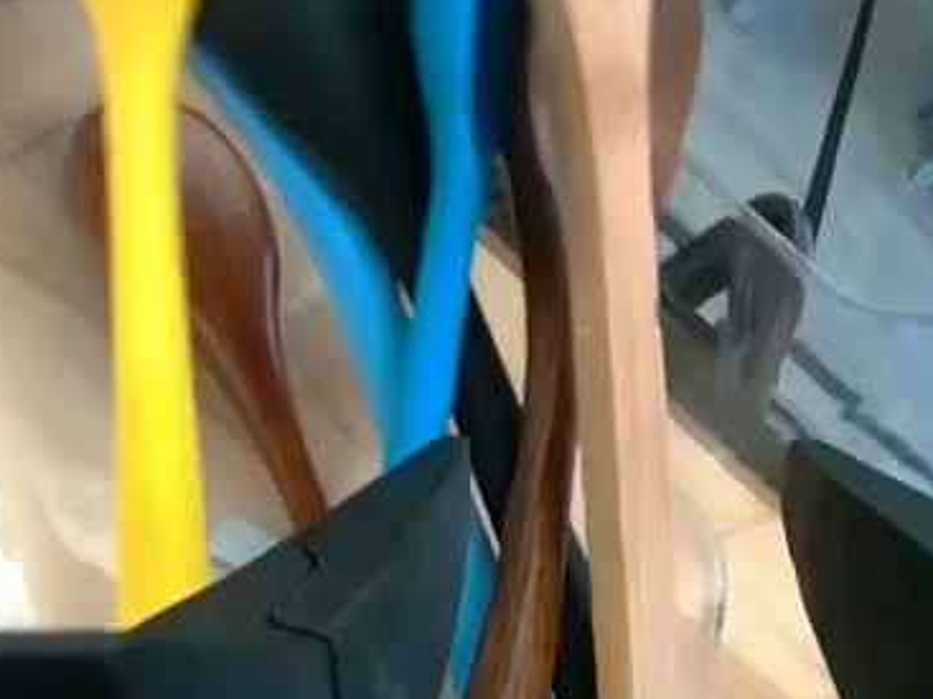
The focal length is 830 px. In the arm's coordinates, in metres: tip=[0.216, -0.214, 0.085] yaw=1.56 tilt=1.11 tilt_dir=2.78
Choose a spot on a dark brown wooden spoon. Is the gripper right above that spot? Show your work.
Dark brown wooden spoon: pixel (232, 252)
Where the gripper would land: (331, 652)
Error right in the picture ≈ -0.045 m
Error up in the picture ≈ 0.084 m
Picture right, in the arm's axes = (cos(yaw), sin(yaw)) = (cos(1.56), sin(1.56)) = (0.011, 1.000)
Picture up, in the arm's axes = (-sin(yaw), cos(yaw)) = (-1.000, 0.011)
Move = error right × picture right + error up × picture up = -0.045 × (0.011, 1.000) + 0.084 × (-1.000, 0.011) = (-0.084, -0.044) m
Target = tip + move = (0.216, -0.214) + (-0.084, -0.044) = (0.132, -0.258) m
Distance to move = √((-0.084)² + (-0.044)²) = 0.095 m
Lined up (within 0.02 m)? 0.095 ≥ 0.02, so no
